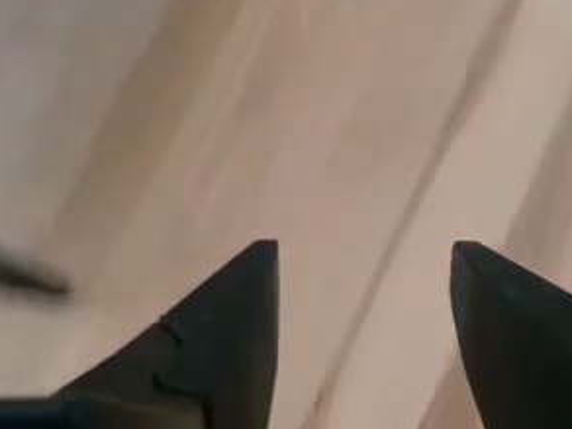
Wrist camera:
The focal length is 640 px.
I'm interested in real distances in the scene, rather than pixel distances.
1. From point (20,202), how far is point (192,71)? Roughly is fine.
roughly 5 inches
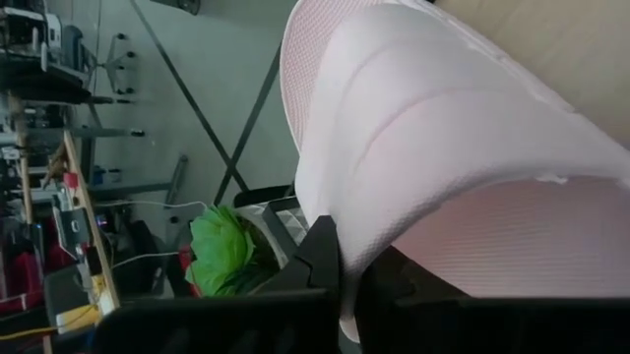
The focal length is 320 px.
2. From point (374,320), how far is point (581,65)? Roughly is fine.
roughly 9 inches
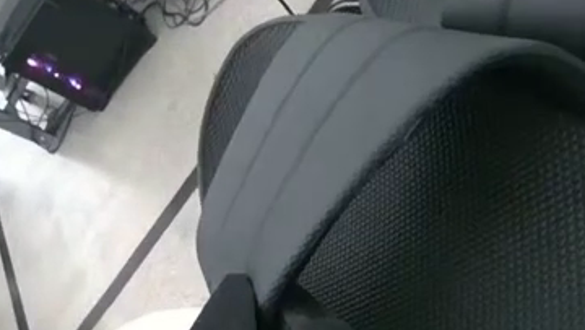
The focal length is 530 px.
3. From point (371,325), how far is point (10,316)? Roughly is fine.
roughly 99 inches
